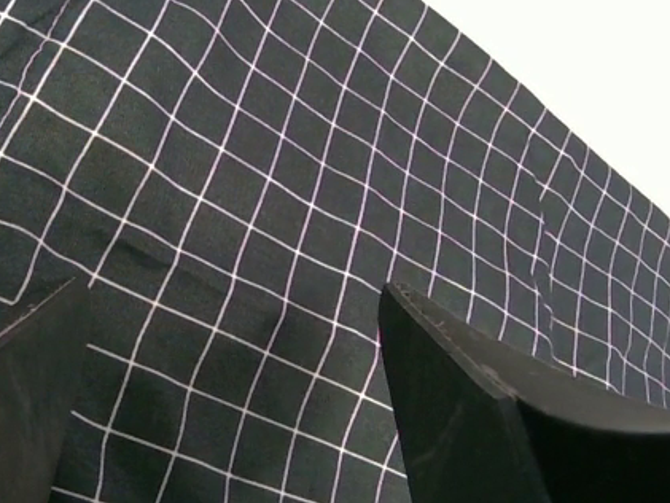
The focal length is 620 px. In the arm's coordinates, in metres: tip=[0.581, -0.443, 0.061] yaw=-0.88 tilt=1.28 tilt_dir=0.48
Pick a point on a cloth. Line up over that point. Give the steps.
Cloth: pixel (183, 105)
Spot straight below the gripper: (206, 303)
Gap right in the image ≈ -0.011 m
Gap up in the image ≈ 0.053 m
Image right, in the arm's axes = (cos(yaw), sin(yaw)) = (cos(-0.88), sin(-0.88)) = (0.637, -0.771)
Image up, in the arm's axes = (-sin(yaw), cos(yaw)) = (0.771, 0.637)
Move = gap right * image right + gap up * image up = -0.011 * (0.637, -0.771) + 0.053 * (0.771, 0.637) = (0.034, 0.042) m
New position = tip + move = (0.581, -0.443) + (0.034, 0.042) = (0.615, -0.401) m
Length of the move = sqrt(0.034^2 + 0.042^2) = 0.054 m
Lined up already (within 0.02 m)? 0.054 >= 0.02, so no
